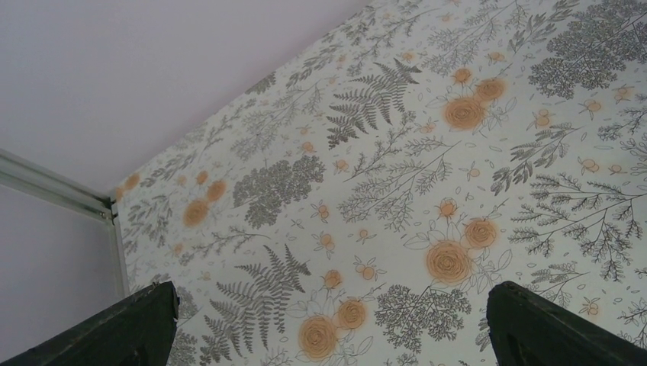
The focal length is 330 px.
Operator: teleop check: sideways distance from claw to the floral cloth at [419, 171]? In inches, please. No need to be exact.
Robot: 4 inches right
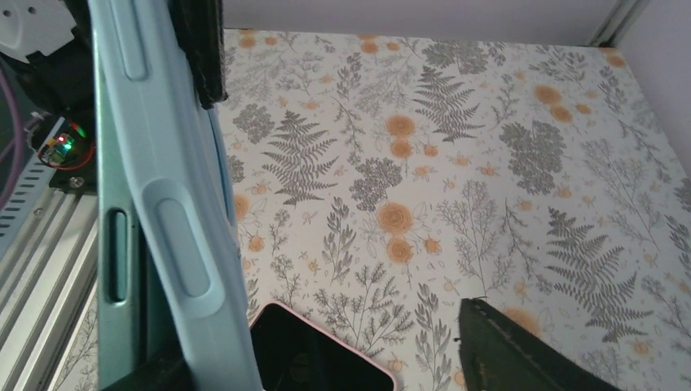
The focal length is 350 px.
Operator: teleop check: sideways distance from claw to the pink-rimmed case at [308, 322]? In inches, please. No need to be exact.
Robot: 2 inches left
